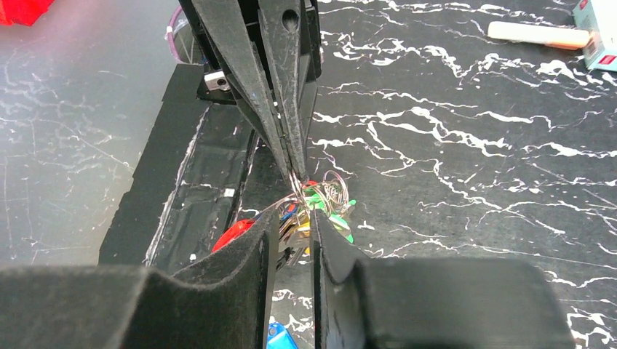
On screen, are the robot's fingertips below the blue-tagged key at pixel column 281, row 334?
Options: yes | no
no

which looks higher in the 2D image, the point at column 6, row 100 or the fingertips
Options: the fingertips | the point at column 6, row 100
the point at column 6, row 100

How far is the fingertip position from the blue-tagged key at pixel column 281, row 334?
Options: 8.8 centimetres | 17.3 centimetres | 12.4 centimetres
17.3 centimetres

